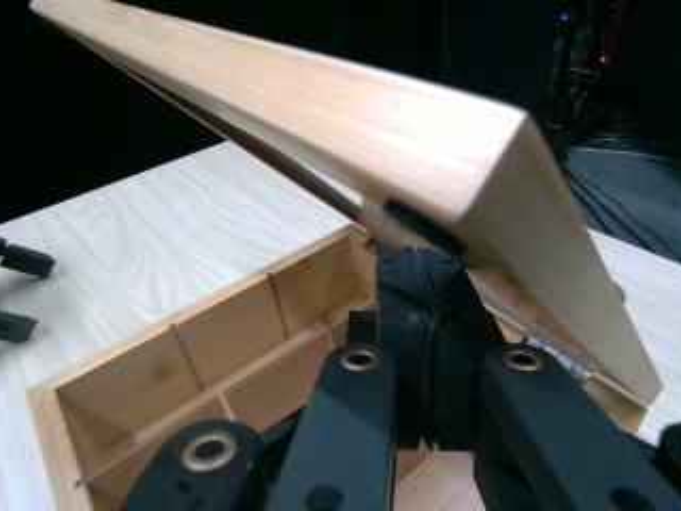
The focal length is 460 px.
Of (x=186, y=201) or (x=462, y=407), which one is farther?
(x=186, y=201)

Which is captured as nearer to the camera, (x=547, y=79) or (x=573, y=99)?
(x=547, y=79)

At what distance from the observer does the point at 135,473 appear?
0.235 m

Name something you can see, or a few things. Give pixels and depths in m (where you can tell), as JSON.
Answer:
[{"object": "metal hinge", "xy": [562, 356]}, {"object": "tea box", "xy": [188, 360], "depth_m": 0.312}, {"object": "lid", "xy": [350, 118]}]

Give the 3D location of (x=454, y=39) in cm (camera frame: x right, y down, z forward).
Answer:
(41.1, -77.8, 163.4)

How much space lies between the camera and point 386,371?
0.222ft

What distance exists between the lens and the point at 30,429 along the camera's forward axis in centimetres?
34.0

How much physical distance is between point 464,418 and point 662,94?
86.45 inches

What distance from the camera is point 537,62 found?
5.246ft

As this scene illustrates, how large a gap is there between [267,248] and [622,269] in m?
0.335

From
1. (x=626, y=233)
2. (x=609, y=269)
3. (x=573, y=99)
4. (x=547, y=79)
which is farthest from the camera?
(x=573, y=99)

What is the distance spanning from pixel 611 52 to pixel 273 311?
7.064 feet

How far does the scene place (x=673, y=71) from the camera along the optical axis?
1666 millimetres

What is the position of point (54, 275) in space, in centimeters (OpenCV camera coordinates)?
(-29.0, 2.1, 49.1)

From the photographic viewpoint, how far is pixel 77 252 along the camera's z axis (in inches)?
20.42

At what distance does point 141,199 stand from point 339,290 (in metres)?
0.351

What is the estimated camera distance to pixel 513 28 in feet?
5.093

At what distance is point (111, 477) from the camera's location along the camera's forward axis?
8.91 inches
